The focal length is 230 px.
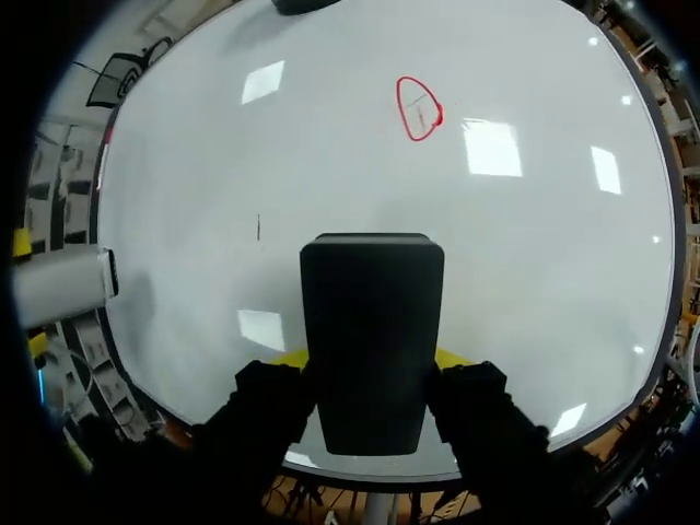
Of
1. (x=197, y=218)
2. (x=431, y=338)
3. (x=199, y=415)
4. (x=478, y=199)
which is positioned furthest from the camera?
(x=199, y=415)

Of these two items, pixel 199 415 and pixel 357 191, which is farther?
pixel 199 415

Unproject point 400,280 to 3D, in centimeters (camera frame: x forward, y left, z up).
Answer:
(7.4, -1.2, -0.6)

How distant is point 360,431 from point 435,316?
0.064 m

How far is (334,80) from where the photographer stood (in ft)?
0.384

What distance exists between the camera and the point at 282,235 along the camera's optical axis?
0.133 m

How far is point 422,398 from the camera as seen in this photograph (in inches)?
3.22

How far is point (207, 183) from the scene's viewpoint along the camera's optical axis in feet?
0.454

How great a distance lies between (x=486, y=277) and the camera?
0.119 meters

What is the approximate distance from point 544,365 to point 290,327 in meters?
0.183

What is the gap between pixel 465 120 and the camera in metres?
0.109

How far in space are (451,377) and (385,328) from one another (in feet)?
0.102

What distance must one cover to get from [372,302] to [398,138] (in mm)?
95

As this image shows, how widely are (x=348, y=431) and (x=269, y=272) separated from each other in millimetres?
103

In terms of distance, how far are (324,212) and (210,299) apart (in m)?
0.115

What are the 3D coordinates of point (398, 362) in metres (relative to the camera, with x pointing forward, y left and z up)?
(0.079, -0.012, -0.037)

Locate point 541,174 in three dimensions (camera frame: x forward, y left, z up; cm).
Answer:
(10.5, -11.1, 5.6)

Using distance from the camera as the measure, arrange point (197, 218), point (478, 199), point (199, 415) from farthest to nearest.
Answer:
1. point (199, 415)
2. point (197, 218)
3. point (478, 199)

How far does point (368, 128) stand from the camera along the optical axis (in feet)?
0.389

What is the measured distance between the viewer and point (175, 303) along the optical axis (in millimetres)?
158

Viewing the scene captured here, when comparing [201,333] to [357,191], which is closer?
[357,191]

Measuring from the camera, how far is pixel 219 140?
133 millimetres
